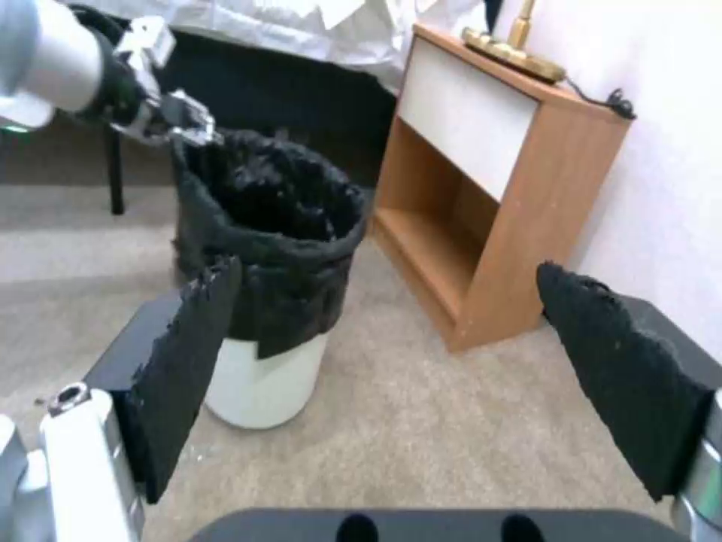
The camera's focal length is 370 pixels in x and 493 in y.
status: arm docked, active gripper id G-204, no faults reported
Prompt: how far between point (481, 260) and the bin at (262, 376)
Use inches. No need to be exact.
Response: Around 18 inches

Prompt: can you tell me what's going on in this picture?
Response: a robot gripper's view of a carpeted room with a lined trash can, a wooden cabinet by the wall, a bed behind, and another robot arm reaching over the can.

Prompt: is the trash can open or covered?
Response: open

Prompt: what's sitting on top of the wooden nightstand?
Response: a brass-colored lamp base

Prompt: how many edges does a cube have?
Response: 12 edges

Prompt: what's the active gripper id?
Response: G-204

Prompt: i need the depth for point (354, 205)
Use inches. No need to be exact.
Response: Around 21 inches

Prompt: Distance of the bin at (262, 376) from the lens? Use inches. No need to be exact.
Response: Around 20 inches

